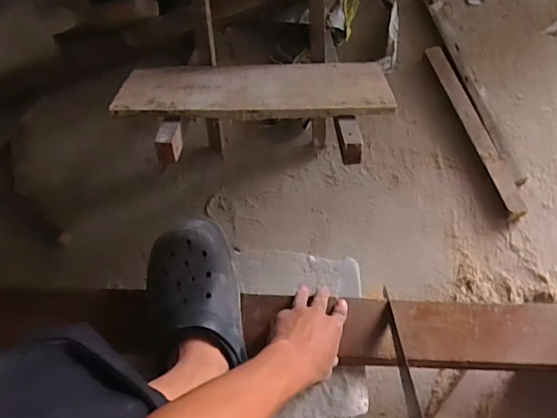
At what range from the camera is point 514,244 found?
718mm

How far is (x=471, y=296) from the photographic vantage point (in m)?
0.690

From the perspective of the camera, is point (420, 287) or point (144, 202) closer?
point (420, 287)

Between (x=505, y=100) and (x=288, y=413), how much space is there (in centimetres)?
63.6

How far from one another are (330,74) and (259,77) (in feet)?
0.327

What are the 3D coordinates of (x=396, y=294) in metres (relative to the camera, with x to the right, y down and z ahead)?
(0.179, 0.129, 0.698)

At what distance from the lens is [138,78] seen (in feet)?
2.141

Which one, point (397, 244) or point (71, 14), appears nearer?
point (397, 244)

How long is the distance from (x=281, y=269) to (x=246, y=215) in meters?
0.144

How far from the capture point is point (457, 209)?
29.38 inches

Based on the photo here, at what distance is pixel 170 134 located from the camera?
0.552 metres

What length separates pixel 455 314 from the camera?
1.981 feet

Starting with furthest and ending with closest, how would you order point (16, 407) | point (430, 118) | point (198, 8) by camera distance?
point (430, 118) → point (198, 8) → point (16, 407)

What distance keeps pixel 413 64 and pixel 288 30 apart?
0.809 feet

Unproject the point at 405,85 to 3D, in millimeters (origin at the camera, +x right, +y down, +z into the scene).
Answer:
(234, -227, 848)

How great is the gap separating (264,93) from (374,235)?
295 mm

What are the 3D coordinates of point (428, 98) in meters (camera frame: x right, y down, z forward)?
(0.273, -0.202, 0.839)

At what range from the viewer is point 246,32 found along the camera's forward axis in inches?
36.05

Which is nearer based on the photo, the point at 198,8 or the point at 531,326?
the point at 531,326

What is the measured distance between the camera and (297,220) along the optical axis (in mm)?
757

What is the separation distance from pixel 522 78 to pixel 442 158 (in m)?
0.228

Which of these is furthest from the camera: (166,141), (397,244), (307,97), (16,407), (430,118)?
(430,118)

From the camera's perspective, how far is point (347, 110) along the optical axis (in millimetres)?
572
